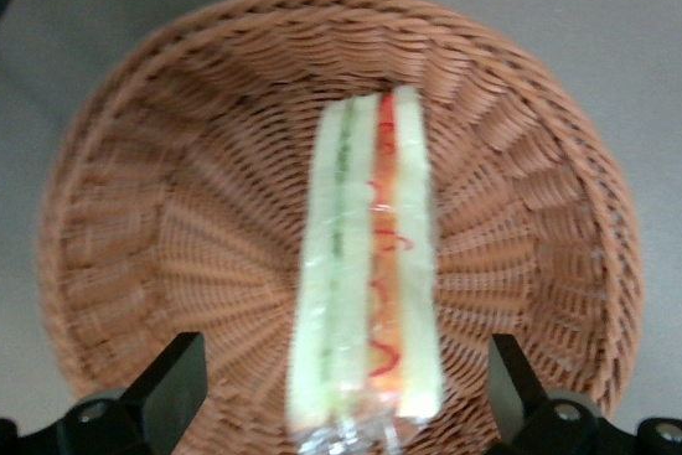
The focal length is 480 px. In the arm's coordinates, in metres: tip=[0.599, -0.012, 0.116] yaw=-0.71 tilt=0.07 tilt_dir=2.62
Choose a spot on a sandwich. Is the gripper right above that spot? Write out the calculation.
Sandwich: pixel (365, 279)
Going straight down, the gripper lands at: (350, 340)
Error right in the picture: about 0.004 m
Error up in the picture: about 0.017 m
Picture right, in the arm's axes = (cos(yaw), sin(yaw)) = (cos(-0.71), sin(-0.71)) = (0.758, -0.652)
Picture up, in the arm's axes = (-sin(yaw), cos(yaw)) = (0.652, 0.758)
Move = error right * picture right + error up * picture up = 0.004 * (0.758, -0.652) + 0.017 * (0.652, 0.758) = (0.014, 0.010) m
Goal = tip + move = (0.599, -0.012) + (0.014, 0.010) = (0.613, -0.002) m
Distance to move = sqrt(0.014^2 + 0.010^2) = 0.017 m
Lined up (within 0.02 m)? 0.017 < 0.02, so yes
